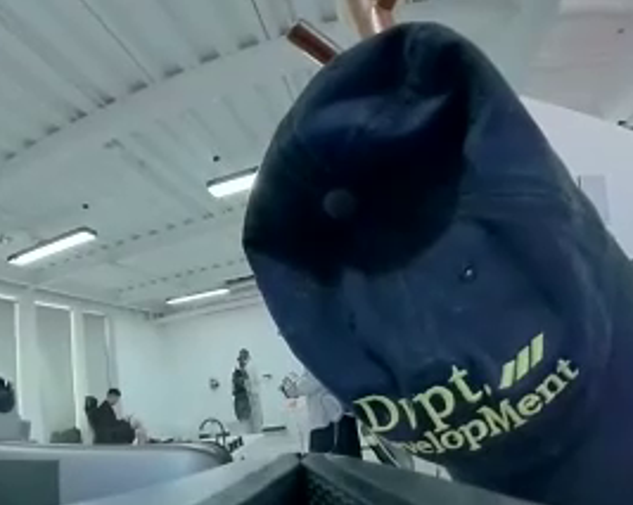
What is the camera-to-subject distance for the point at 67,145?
212.4cm

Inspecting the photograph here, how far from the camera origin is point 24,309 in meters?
4.23

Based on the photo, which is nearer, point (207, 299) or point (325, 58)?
point (325, 58)

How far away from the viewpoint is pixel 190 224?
405.7 centimetres

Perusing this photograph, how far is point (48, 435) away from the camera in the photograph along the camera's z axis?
4.03 metres

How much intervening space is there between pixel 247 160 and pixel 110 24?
1.64 metres

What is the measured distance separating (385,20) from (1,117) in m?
2.76

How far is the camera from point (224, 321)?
4.97 meters

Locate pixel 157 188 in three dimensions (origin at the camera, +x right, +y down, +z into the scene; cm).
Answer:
(-149.1, -62.6, 321.2)

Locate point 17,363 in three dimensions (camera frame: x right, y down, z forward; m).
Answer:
(-4.197, 1.476, 3.956)

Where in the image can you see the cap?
[465, 285]

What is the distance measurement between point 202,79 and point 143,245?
2.71 m

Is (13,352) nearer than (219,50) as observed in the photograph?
No

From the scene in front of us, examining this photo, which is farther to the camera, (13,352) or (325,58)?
(13,352)

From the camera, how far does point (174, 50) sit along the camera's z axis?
187.8 centimetres

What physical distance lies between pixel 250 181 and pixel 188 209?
4.162 feet

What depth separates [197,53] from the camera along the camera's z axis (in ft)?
6.35

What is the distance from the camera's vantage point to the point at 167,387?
4848 mm
